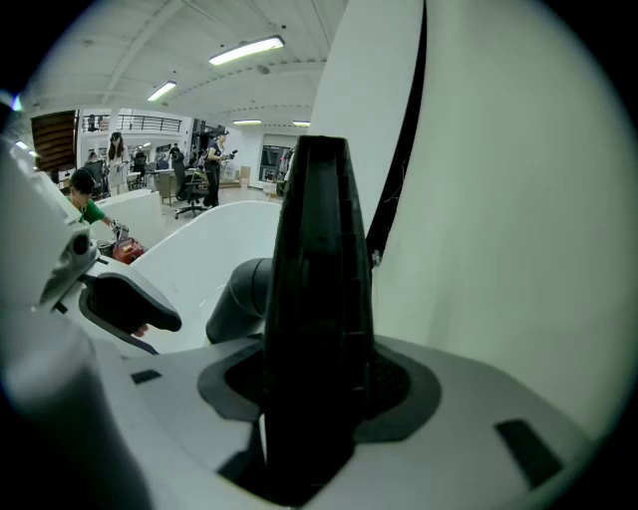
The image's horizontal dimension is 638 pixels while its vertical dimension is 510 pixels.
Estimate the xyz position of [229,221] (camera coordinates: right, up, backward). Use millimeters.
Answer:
(-607, 236, -894)

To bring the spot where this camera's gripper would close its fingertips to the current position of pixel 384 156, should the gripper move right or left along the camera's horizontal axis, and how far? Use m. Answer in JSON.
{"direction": "right", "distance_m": 0.138}

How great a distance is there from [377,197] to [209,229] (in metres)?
0.95

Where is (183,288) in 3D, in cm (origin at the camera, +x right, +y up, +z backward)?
(-74.4, -16.9, -63.8)

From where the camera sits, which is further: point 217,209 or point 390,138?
point 217,209

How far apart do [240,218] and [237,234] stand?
11.1 cm

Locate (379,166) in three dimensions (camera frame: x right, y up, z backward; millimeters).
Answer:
(122, 191, -277)

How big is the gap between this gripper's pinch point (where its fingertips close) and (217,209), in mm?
1066

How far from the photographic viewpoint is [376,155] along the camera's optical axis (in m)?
0.27

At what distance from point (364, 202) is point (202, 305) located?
98.8 centimetres

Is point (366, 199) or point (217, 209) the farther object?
point (217, 209)

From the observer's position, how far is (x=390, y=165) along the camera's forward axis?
0.889 feet

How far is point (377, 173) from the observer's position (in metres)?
0.28

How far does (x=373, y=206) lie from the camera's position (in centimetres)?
31.5

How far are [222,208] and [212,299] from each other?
59.1 cm

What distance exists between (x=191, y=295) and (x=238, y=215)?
22.90 inches

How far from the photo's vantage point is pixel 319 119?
0.870 feet

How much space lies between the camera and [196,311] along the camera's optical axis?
68.0 cm

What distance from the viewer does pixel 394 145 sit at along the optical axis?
0.822 ft

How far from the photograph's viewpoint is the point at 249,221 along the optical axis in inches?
37.35

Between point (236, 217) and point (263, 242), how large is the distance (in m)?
0.26

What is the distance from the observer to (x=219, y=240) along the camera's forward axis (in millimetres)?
852

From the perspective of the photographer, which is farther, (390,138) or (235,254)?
(235,254)

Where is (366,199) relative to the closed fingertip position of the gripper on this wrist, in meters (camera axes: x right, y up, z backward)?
(0.107, 0.180, -0.206)
